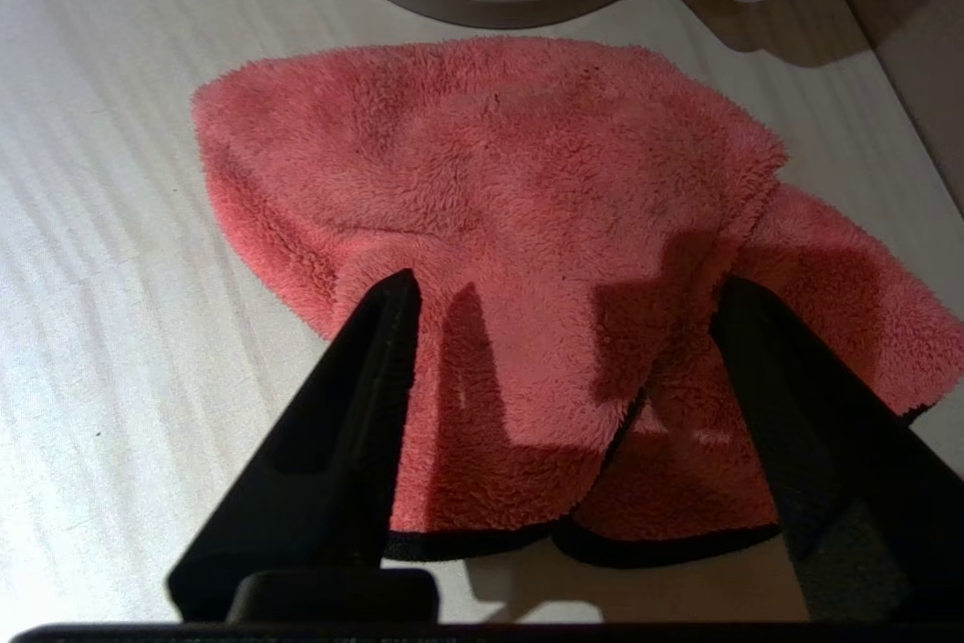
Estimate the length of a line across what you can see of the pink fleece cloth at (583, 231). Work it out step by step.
True size: about 13.1 cm
Edges: (569, 41), (608, 537)
Apparent size = sqrt((608 - 569)^2 + (537 - 41)^2) = 498 px
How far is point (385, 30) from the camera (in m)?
0.19
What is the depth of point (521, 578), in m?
0.17
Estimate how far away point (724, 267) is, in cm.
13.1
